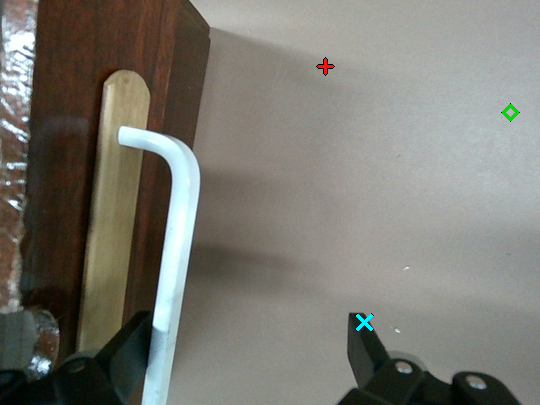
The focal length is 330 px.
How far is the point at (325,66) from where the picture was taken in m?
Roughly 0.257 m from the viewpoint.
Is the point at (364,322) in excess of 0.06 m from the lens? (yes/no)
Yes.
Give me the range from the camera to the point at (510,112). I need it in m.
Somewhere near 0.241 m.
